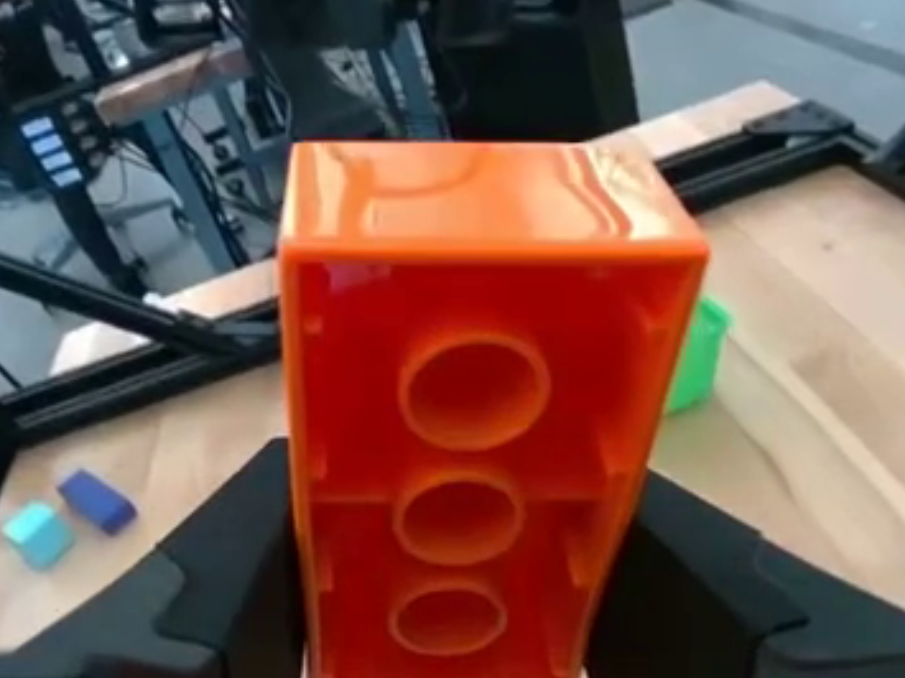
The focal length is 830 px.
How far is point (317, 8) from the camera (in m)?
0.28
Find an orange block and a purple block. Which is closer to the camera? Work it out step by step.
Orange block: at (493, 263), depth ≈ 6.3 cm
Purple block: at (90, 493), depth ≈ 57.8 cm
Comparison: 6.3 < 57.8
Closer: orange block
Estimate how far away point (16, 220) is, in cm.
358.5
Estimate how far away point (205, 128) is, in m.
2.89
